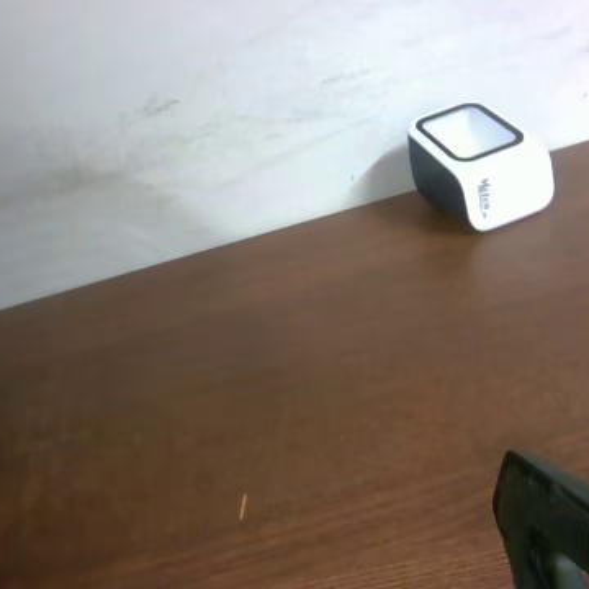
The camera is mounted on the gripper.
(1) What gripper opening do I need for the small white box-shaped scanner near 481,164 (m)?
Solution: 0.120 m
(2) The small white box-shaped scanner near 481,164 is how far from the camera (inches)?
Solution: 18.8 in
